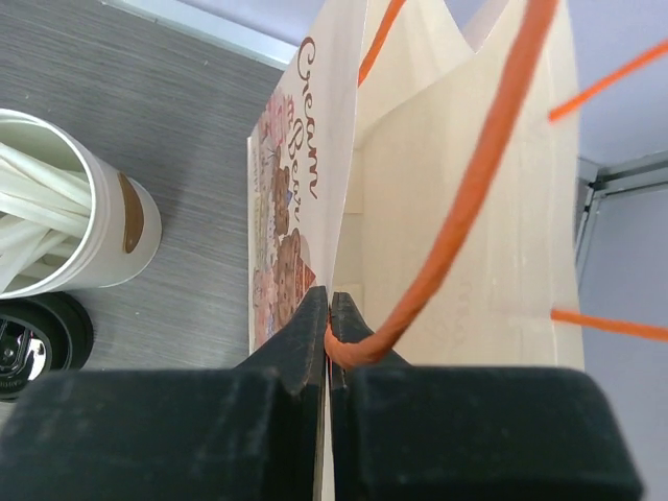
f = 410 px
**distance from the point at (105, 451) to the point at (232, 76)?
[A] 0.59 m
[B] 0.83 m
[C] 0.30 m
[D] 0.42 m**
D

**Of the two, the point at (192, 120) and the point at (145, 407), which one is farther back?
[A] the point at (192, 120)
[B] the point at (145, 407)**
A

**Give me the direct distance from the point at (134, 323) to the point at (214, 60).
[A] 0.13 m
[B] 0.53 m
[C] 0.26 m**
C

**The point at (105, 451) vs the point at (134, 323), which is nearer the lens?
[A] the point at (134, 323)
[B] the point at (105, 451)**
B

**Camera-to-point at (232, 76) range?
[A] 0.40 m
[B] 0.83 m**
A

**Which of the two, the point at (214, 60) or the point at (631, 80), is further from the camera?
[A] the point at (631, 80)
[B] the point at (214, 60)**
B

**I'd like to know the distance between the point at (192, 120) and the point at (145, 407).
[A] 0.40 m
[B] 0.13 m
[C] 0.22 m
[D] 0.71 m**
A

